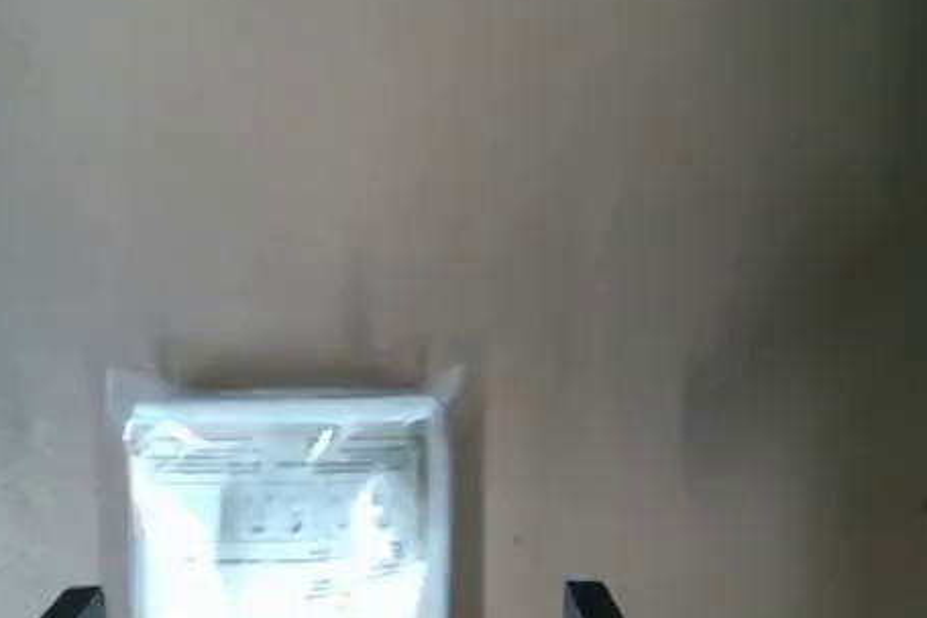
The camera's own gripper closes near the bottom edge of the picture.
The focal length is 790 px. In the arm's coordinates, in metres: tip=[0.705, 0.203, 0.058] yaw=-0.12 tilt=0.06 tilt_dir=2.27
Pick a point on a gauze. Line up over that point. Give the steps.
Gauze: pixel (286, 588)
Going straight down, the gripper lands at: (357, 528)
Error right in the image ≈ -0.017 m
Error up in the image ≈ -0.015 m
Image right, in the arm's axes = (cos(yaw), sin(yaw)) = (cos(-0.12), sin(-0.12)) = (0.993, -0.120)
Image up, in the arm's axes = (-sin(yaw), cos(yaw)) = (0.120, 0.993)
Move = error right × image right + error up × image up = -0.017 × (0.993, -0.120) + (-0.015) × (0.120, 0.993) = (-0.019, -0.013) m
Goal = tip + move = (0.705, 0.203) + (-0.019, -0.013) = (0.686, 0.190) m
Distance to move = √((-0.019)² + (-0.013)²) = 0.023 m
Lined up already (within 0.02 m)? 0.023 ≥ 0.02, so no
